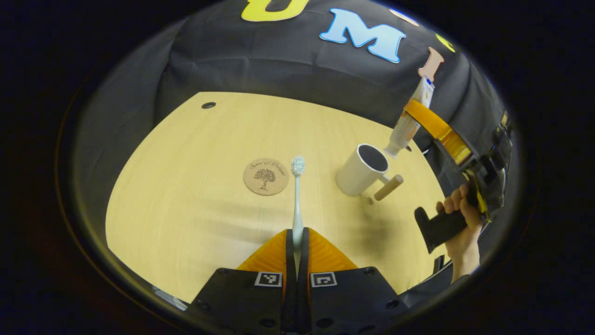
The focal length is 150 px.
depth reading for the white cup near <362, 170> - 278 millimeters
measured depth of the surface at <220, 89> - 624 millimeters
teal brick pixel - not found
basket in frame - no
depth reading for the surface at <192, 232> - 191 millimeters
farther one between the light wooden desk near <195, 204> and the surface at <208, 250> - the light wooden desk near <195, 204>
